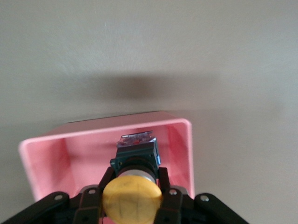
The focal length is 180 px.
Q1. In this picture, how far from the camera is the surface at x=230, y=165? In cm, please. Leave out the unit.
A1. 26.5

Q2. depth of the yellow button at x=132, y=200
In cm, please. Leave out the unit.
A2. 10.7

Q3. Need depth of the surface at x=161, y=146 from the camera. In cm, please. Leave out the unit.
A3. 24.3

